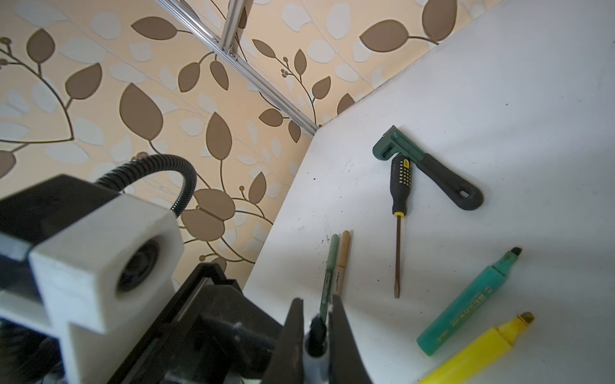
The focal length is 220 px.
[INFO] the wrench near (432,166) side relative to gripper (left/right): right
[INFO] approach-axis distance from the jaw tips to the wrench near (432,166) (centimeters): 20.3
